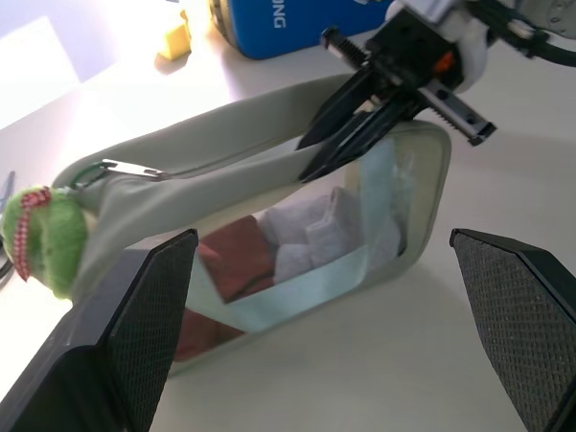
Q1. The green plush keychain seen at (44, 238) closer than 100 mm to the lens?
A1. no

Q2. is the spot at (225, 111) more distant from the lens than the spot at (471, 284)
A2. yes

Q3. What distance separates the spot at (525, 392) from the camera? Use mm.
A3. 70 mm

